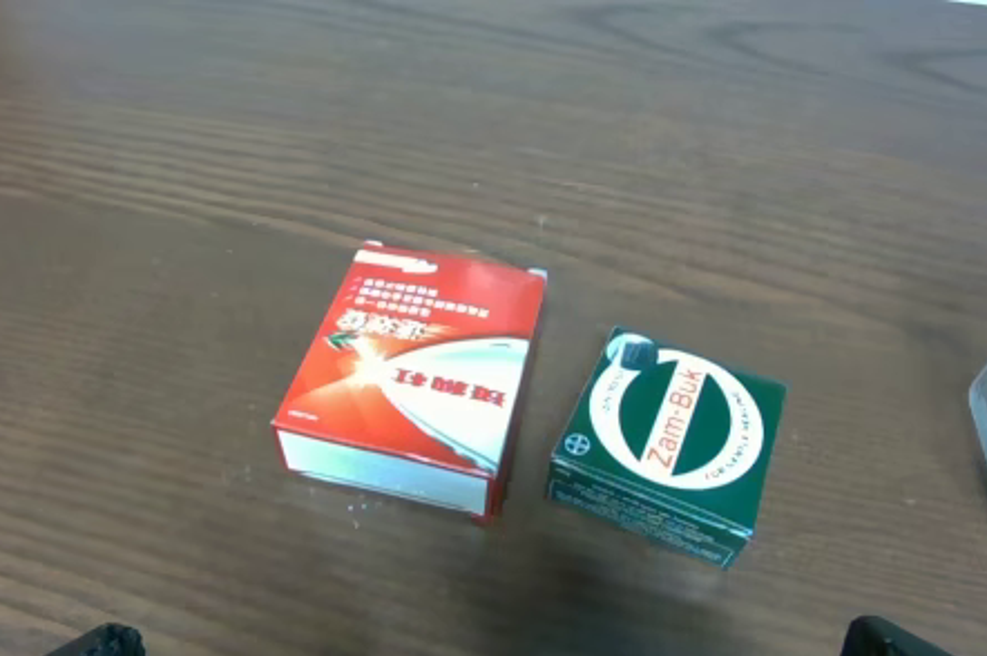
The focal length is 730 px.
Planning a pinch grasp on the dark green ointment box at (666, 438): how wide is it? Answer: 0.061 meters.
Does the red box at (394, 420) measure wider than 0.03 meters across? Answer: Yes.
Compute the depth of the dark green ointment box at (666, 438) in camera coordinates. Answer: 0.227 meters.
